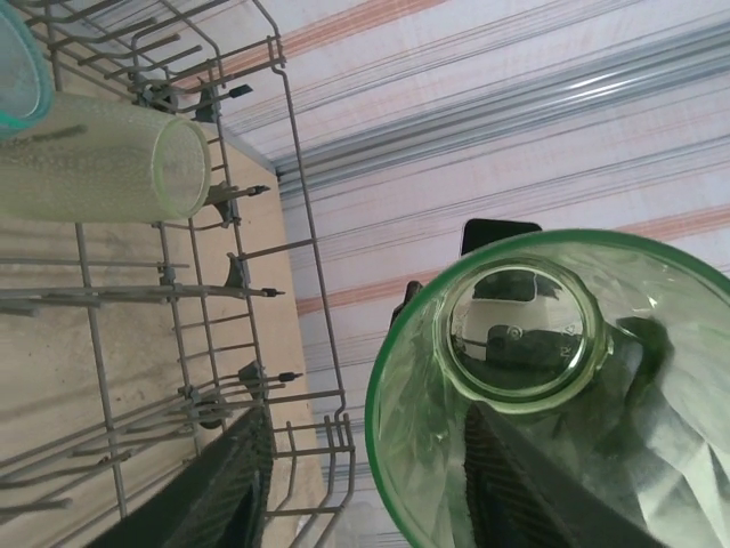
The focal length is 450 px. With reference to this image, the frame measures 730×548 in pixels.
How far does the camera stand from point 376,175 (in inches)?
32.01

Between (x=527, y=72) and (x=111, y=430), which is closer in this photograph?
(x=111, y=430)

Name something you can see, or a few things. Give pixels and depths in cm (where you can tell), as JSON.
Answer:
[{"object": "rack", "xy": [317, 274]}, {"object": "pale yellow-green cup", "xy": [108, 159], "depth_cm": 22.9}]

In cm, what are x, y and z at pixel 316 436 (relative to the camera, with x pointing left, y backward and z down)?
(7.5, -76.0, 28.3)

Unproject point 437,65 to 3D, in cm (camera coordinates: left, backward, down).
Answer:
(-10.9, -62.8, -29.1)

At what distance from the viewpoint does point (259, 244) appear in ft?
2.201

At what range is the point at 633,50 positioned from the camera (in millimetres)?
663

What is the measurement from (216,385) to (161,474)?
103 mm

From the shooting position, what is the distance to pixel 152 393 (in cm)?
40.1

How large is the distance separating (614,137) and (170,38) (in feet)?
2.171

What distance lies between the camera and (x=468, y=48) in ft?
1.976

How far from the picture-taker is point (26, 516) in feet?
0.919

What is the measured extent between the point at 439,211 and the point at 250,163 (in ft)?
1.078

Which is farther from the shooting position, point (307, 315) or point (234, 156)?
point (307, 315)

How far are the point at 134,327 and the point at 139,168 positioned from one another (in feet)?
0.710

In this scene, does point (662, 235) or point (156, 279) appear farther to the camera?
point (662, 235)

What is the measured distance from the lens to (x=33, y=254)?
0.321 m

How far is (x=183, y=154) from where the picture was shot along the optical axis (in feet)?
0.848
